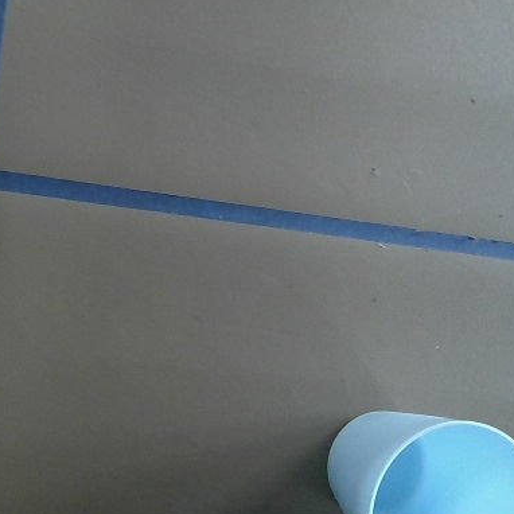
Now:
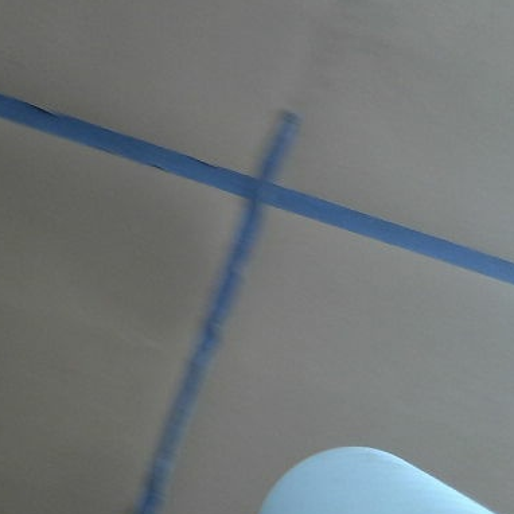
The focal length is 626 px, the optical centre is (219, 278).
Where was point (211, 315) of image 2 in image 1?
out of view
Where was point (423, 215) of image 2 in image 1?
out of view
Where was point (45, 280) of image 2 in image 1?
out of view
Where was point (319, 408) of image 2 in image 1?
out of view
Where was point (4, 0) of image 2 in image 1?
[490, 173]
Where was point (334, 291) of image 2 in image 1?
out of view
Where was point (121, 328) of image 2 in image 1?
out of view
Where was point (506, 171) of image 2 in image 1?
out of view
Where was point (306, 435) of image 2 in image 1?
out of view
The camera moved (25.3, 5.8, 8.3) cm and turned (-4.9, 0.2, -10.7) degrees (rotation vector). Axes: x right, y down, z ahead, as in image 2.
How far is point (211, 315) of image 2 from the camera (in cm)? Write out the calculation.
In image 1: out of view, so can't triangulate
Depth ~ 28.8 cm
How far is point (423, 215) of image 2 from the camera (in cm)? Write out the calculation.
In image 1: out of view, so can't triangulate
Depth ~ 30.0 cm
